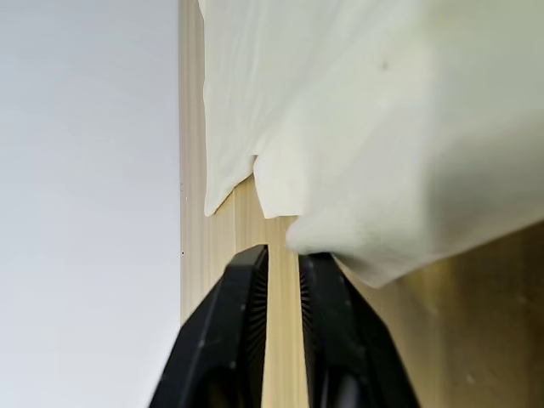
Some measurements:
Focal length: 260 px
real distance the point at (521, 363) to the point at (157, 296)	635 mm
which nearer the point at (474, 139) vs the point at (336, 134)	the point at (474, 139)
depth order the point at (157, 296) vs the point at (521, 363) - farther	the point at (157, 296)
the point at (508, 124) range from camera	71 mm
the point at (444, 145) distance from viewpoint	79 mm
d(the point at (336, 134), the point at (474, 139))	54 mm
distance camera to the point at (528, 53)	69 mm
